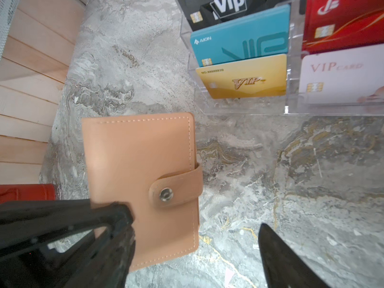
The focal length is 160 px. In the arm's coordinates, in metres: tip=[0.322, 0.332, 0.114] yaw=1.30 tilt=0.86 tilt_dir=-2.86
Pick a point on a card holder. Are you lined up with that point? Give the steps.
Card holder: pixel (138, 175)
Where the gripper would land, going straight down: (240, 209)
Gap right in the picture ≈ -0.036 m
Gap up in the picture ≈ 0.032 m
Picture right, in the arm's axes = (cos(yaw), sin(yaw)) = (cos(1.30), sin(1.30)) = (0.267, 0.964)
Picture up, in the arm's axes = (-sin(yaw), cos(yaw)) = (-0.964, 0.267)
Move = gap right × picture right + gap up × picture up = -0.036 × (0.267, 0.964) + 0.032 × (-0.964, 0.267) = (-0.040, -0.026) m
Goal = tip + move = (0.322, 0.332) + (-0.040, -0.026) = (0.282, 0.306) m
Length of the move = √((-0.040)² + (-0.026)²) = 0.048 m
Lined up (within 0.02 m)? 0.048 ≥ 0.02, so no
